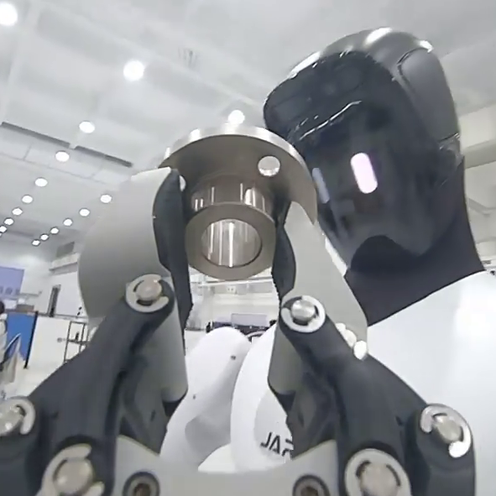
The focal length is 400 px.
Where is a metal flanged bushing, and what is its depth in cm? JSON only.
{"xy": [240, 172], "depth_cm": 12.8}
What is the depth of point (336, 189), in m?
0.400
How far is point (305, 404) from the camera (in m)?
0.085
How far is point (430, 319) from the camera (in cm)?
31.9
